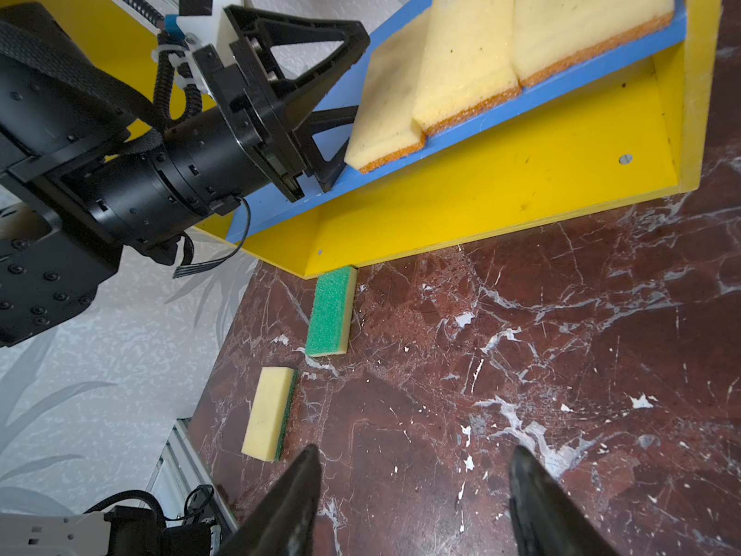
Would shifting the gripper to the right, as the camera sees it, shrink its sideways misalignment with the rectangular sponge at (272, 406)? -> no
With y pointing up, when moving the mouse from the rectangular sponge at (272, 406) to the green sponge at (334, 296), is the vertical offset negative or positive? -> positive
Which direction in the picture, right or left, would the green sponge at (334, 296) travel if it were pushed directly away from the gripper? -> left
